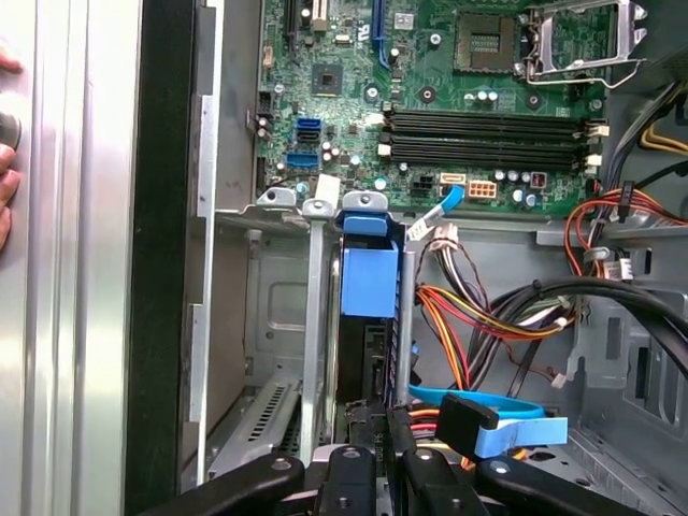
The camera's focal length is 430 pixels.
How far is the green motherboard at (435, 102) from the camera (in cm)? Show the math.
Actual span ≈ 24.6 cm
Edge pixels: (258, 94), (604, 111)
Span in pixels = √((604 − 258)² + (111 − 94)²) = 346 px
Depth = focal length × actual span ÷ span in pixels = 430 × 24.6 ÷ 346 = 30.6 cm
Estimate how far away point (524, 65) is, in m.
0.297
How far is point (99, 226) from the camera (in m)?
0.328
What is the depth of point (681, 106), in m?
0.306
